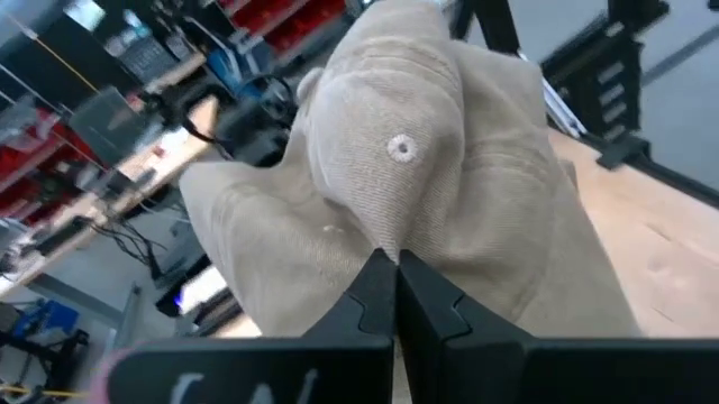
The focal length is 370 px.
the depth at the spot at pixel (115, 119)?
About 2.62 m
Range to the spot at pixel (581, 88)?
About 0.61 m
1.9 m — is the spot at pixel (143, 293) closer than that to the camera?
No
The spot at pixel (94, 312) — depth?
About 2.44 m
what's the real distance the spot at pixel (143, 293) to the spot at pixel (108, 312)
About 0.29 m
In this picture, how far from the camera is the spot at pixel (483, 210)?
About 0.13 m
What distance separates the spot at pixel (581, 88) from the spot at pixel (115, 119)?
About 2.99 m
